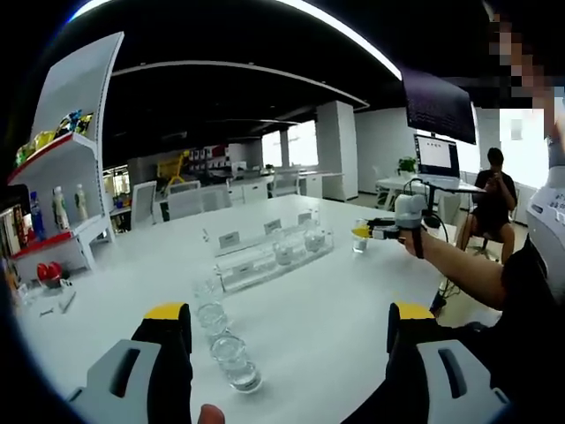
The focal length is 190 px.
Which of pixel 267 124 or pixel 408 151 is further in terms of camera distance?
pixel 267 124

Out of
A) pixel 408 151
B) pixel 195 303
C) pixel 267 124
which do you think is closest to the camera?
pixel 195 303

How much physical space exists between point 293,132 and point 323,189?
2.33 m

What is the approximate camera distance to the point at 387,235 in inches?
15.72

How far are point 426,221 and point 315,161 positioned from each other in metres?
4.92

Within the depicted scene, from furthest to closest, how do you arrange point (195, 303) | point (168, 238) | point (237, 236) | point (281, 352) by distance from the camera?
point (168, 238) → point (237, 236) → point (195, 303) → point (281, 352)

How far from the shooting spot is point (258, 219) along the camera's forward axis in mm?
915

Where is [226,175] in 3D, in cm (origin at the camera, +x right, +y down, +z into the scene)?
(-192.4, -124.5, 547.7)

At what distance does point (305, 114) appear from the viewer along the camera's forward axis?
5.14m

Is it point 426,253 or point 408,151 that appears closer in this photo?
point 426,253

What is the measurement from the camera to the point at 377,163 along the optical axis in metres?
4.75

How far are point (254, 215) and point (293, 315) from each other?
29.06 inches

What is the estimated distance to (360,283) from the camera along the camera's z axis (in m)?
0.38

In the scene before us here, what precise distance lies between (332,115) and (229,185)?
3.23 meters

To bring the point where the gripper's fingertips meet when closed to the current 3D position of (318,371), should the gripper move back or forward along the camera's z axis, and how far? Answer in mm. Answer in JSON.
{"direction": "forward", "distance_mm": 62}

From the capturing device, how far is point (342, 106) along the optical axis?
13.361ft

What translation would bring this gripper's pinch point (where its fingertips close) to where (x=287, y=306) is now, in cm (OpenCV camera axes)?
(0.0, 12.4, 20.3)

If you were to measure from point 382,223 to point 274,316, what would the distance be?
1.175ft

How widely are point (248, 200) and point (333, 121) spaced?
10.215 feet

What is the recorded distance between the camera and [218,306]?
21.4 cm

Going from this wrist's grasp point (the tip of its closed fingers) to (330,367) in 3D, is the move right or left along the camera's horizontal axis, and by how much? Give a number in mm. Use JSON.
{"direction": "right", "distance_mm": 60}

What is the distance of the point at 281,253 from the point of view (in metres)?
0.45

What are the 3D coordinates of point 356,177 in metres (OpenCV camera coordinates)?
(1.803, -1.004, 4.701)

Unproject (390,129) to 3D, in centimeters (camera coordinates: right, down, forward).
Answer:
(279.2, -235.8, 417.8)

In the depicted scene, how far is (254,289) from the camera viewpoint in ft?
1.27

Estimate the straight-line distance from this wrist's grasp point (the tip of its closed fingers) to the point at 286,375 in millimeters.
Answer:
174

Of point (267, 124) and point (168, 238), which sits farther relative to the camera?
point (267, 124)
